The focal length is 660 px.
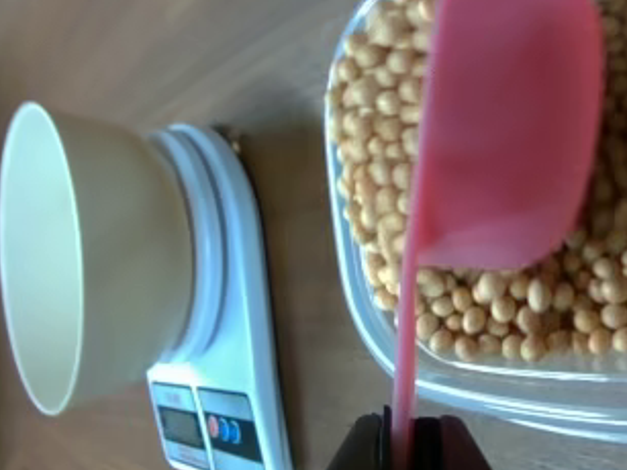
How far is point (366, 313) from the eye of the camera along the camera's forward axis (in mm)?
192

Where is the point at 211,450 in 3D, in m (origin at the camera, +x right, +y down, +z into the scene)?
(-0.059, 0.130, 0.418)

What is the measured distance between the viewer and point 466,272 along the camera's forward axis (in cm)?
16.8

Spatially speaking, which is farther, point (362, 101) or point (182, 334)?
point (182, 334)

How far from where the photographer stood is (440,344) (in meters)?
0.17

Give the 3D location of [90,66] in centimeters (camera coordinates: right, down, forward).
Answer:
(-20.1, -15.6, 63.8)

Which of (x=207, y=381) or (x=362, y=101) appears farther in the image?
(x=207, y=381)

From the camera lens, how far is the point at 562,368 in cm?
14.8

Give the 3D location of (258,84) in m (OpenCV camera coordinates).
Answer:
(-0.030, -0.086, 0.382)

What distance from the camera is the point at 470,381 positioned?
6.31 inches

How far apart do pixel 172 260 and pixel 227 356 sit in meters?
0.07

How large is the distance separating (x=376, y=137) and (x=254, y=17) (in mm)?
223

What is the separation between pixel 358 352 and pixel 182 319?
10.3 centimetres

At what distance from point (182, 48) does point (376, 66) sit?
0.31 m

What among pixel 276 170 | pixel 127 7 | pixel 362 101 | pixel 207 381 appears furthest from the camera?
pixel 127 7

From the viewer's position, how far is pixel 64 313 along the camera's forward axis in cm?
45.1

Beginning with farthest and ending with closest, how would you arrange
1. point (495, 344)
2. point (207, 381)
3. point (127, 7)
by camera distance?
point (127, 7) > point (207, 381) > point (495, 344)

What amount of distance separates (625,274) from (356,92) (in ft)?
0.29

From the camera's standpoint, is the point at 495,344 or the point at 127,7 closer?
the point at 495,344

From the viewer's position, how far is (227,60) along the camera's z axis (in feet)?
1.35

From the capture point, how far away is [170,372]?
44.9 cm

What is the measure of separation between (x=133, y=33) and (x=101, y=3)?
0.289 ft

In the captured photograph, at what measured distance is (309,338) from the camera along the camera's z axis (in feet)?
1.16
